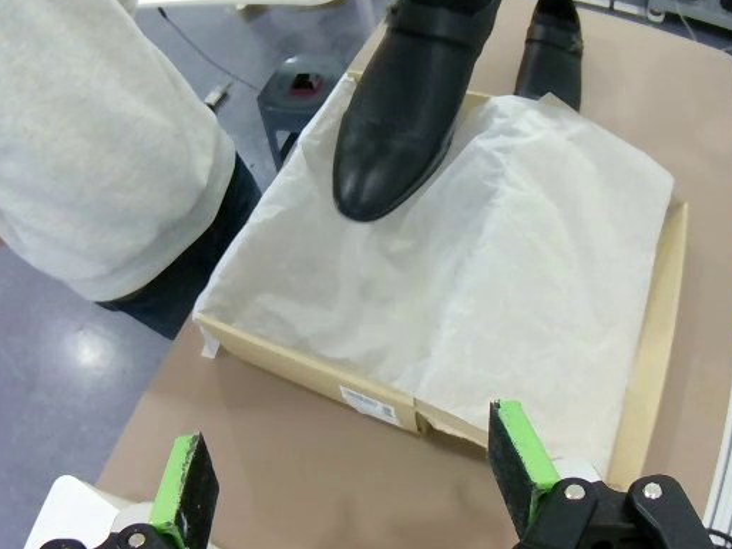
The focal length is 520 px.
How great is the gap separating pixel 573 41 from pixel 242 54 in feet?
6.604

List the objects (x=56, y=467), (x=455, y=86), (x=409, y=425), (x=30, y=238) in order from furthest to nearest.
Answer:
(x=56, y=467), (x=30, y=238), (x=409, y=425), (x=455, y=86)

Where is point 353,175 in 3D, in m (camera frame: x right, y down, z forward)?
(-0.008, -0.070, 0.359)

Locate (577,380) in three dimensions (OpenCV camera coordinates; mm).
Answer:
(192, 96, 438)

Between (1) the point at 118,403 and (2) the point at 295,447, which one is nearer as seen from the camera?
(2) the point at 295,447

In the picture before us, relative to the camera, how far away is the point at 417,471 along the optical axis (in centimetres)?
46.5

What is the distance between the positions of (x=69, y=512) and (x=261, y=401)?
0.231 meters

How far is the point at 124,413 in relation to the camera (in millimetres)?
1565

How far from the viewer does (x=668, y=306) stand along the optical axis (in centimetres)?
46.5

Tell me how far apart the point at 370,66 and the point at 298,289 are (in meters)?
0.259

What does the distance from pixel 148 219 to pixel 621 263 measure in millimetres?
569

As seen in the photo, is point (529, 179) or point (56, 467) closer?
point (529, 179)

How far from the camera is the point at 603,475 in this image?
417 millimetres

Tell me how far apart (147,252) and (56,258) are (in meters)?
0.130

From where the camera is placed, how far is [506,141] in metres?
0.481

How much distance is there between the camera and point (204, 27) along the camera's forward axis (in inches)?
96.06

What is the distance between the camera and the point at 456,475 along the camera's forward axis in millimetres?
457

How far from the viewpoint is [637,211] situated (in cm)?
49.1

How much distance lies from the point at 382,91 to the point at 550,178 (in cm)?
20.3

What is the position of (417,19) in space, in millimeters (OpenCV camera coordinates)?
(39, -186, 344)

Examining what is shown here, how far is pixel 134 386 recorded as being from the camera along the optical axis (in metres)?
1.609

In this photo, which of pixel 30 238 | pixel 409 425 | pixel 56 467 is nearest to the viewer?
pixel 409 425
